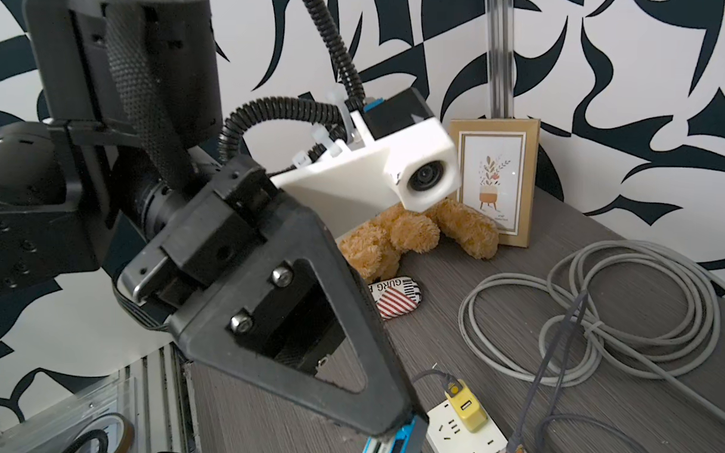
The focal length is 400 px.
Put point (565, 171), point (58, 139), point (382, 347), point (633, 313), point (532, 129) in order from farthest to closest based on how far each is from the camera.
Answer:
point (565, 171) → point (532, 129) → point (633, 313) → point (58, 139) → point (382, 347)

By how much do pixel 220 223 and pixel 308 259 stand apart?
0.033m

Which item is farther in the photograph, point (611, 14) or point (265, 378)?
point (611, 14)

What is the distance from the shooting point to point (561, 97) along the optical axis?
65.6 cm

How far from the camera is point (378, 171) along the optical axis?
0.612 ft

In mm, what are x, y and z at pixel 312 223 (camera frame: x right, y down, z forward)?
(-19, -1, 151)

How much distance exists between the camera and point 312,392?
13.1 centimetres

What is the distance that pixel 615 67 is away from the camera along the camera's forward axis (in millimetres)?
550

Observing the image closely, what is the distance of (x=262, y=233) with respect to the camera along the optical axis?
0.516ft

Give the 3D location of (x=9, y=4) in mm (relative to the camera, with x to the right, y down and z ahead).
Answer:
(-365, -214, 452)

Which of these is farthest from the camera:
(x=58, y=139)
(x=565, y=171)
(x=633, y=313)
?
(x=565, y=171)

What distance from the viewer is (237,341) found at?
144mm

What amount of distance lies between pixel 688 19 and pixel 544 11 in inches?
8.45

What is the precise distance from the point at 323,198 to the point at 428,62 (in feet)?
1.878

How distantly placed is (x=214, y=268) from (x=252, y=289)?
1.6 centimetres

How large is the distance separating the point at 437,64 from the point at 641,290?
1.522 ft

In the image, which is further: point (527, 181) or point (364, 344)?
point (527, 181)

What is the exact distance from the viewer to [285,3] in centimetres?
56.2

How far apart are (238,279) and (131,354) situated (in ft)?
2.225

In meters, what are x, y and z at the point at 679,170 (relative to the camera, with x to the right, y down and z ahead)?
(0.435, -0.070, 0.525)

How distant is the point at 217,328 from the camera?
0.143 meters

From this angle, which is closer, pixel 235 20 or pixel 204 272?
pixel 204 272

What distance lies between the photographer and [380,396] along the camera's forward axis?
12.5cm
